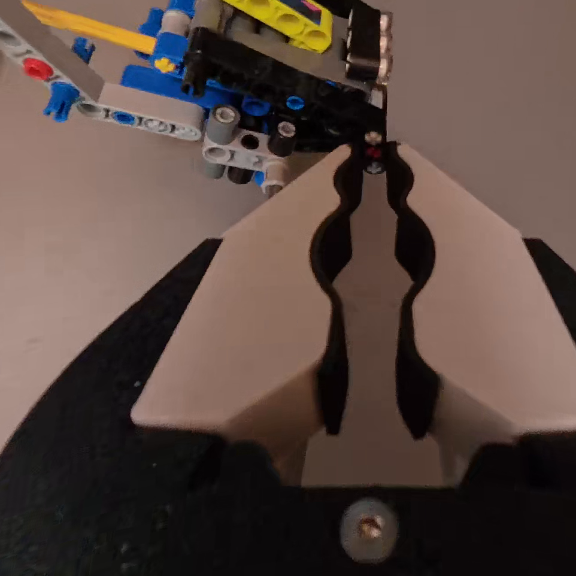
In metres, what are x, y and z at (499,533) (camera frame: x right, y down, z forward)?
(0.022, 0.025, 0.052)

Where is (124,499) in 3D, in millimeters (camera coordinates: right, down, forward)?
(-18, 23, 66)

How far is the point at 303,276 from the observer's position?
0.089 m

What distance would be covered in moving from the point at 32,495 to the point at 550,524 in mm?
59

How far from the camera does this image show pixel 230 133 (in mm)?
127

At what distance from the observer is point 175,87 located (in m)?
0.127

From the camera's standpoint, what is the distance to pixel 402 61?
0.209 metres

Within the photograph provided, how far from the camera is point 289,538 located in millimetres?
56

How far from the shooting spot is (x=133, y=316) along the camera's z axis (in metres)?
0.087

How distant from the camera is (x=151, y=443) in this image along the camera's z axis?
7.1 centimetres

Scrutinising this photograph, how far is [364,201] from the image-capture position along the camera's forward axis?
0.689 feet

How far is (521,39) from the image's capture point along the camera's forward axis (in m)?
0.218

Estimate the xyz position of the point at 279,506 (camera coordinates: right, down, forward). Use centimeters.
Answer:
(0.0, 2.2, 5.8)
